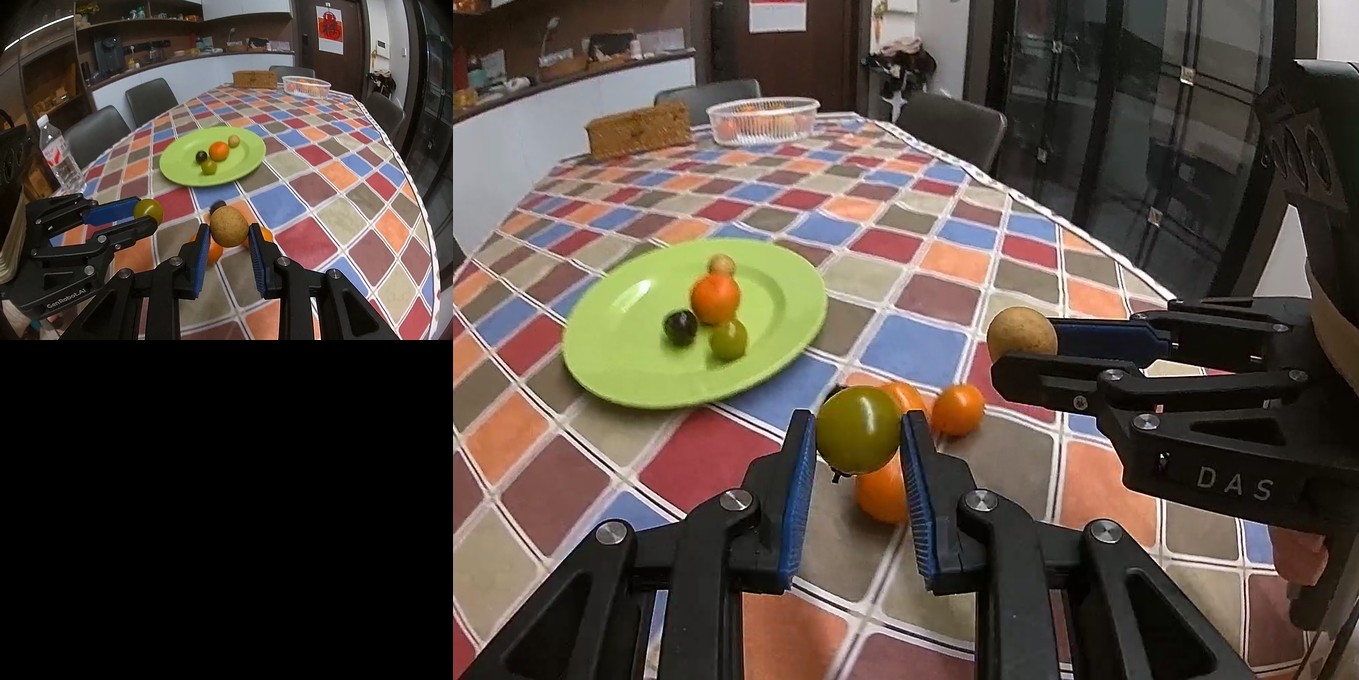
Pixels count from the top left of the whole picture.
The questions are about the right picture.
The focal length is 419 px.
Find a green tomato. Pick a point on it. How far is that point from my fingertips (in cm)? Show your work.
Where the fingertips would meet: pixel (856, 425), depth ≈ 13.1 cm
Green tomato: pixel (859, 429), depth ≈ 11.6 cm
Ahead = object depth - fingertip depth = 11.6 - 13.1 = -1.5 cm
Right of the fingertips ≈ 0.1 cm
Down from the fingertips ≈ -0.2 cm
Distance = sqrt(ahead^2 + right^2 + down^2) = sqrt((-1.5)^2 + 0.1^2 + (-0.2)^2) = 1.5 cm
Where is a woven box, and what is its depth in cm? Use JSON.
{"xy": [638, 127], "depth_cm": 79.7}
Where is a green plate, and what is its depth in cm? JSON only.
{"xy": [625, 351], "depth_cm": 28.4}
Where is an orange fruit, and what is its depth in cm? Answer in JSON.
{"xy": [715, 298], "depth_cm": 30.0}
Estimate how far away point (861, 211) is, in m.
0.518
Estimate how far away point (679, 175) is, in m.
0.663
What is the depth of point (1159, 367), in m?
0.294
